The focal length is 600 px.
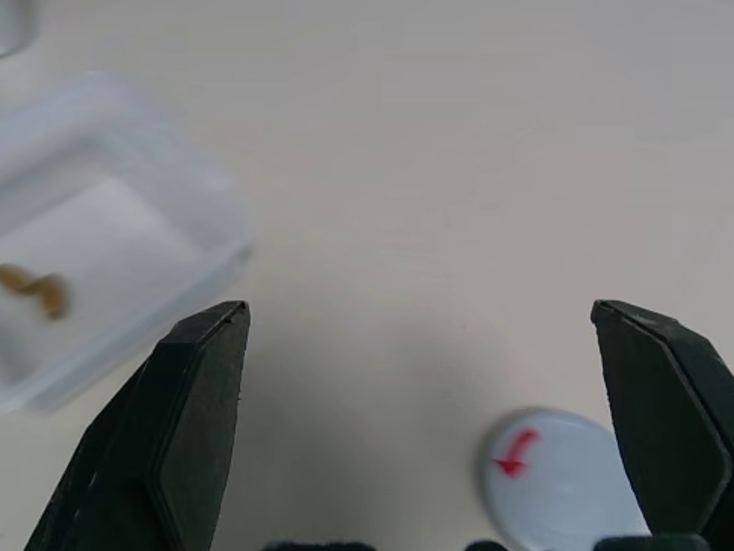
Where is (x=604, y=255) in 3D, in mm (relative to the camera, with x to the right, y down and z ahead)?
(102, -8, 254)

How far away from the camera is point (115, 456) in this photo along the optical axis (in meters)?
0.075

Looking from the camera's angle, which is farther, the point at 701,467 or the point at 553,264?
the point at 553,264

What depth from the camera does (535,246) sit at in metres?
0.257

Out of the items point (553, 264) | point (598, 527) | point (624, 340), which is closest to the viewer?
point (624, 340)

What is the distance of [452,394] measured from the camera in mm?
213

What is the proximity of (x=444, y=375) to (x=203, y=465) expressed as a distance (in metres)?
0.140

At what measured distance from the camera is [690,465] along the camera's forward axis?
0.083m

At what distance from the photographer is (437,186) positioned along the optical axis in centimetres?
28.4

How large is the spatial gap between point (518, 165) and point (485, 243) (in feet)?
0.190

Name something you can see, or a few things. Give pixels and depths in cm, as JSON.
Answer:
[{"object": "cap", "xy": [552, 480], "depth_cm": 19.0}]

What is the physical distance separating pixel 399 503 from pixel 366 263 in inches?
4.03

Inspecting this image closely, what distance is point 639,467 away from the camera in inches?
3.92

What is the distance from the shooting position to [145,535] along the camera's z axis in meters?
0.076

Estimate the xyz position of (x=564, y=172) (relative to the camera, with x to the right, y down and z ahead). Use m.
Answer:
(0.096, -0.050, 0.289)

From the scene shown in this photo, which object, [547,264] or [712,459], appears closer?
[712,459]

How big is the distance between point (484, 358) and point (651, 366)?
0.411ft

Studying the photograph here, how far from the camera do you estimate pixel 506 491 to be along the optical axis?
0.188m
